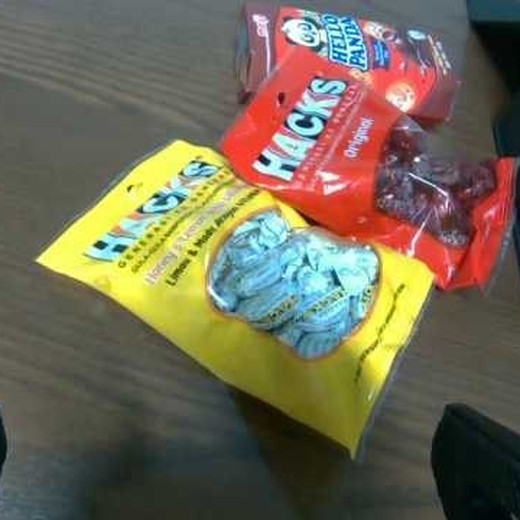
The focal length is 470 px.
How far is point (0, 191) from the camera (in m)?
0.244
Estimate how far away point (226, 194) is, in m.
0.227
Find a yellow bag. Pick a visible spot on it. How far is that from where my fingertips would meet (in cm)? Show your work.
Where the fingertips would meet: at (211, 426), depth ≈ 9.5 cm
Yellow bag: at (288, 304), depth ≈ 18.8 cm
Forward = object depth - fingertip depth = 18.8 - 9.5 = 9.3 cm
Right of the fingertips ≈ 3.0 cm
Down from the fingertips ≈ -1.6 cm
Distance = √(forward² + right² + down²) = √(9.3² + 3.0² + (-1.6)²) = 9.9 cm
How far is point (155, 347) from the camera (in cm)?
21.0
